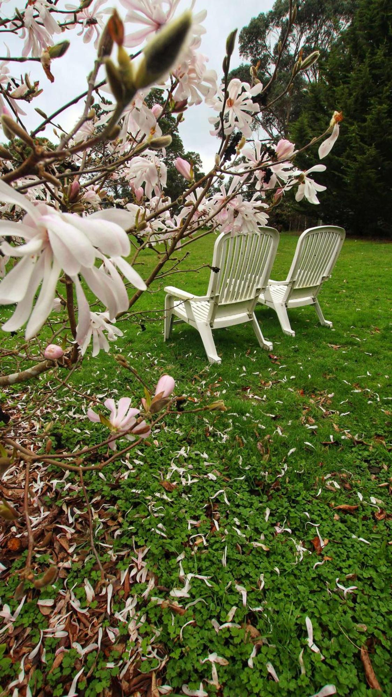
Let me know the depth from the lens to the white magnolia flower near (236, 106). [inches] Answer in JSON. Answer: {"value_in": 19.4}
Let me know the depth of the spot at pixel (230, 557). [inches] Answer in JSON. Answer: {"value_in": 27.0}
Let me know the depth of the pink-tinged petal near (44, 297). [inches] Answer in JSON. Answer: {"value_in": 10.2}
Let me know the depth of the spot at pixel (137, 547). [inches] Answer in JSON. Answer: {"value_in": 28.0}
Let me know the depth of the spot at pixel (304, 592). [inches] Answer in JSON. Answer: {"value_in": 24.7}
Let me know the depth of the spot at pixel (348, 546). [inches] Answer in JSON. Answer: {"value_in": 27.8}
